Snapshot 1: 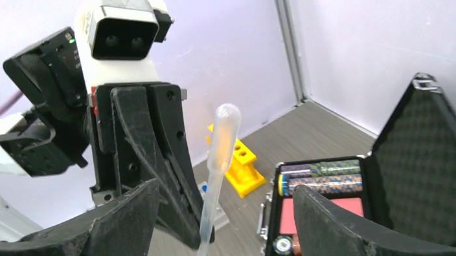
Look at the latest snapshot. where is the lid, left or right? right
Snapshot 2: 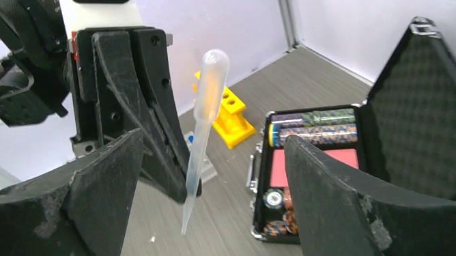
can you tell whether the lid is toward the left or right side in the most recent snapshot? right
